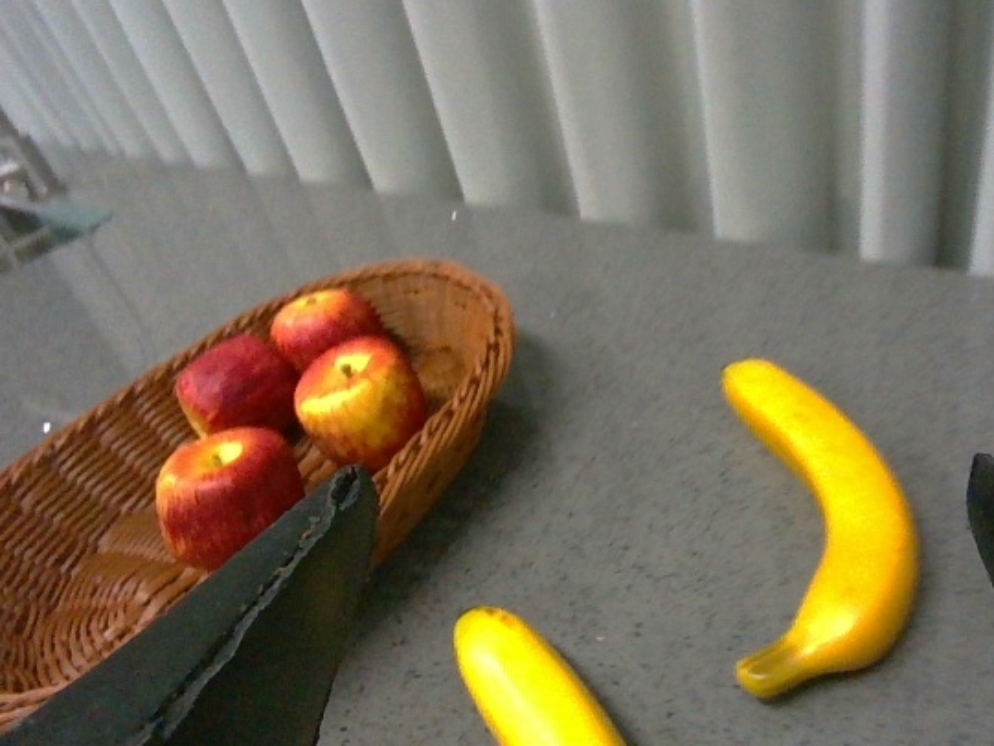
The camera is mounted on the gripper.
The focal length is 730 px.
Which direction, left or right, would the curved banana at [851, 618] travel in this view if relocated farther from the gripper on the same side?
right

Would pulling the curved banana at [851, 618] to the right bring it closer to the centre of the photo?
no

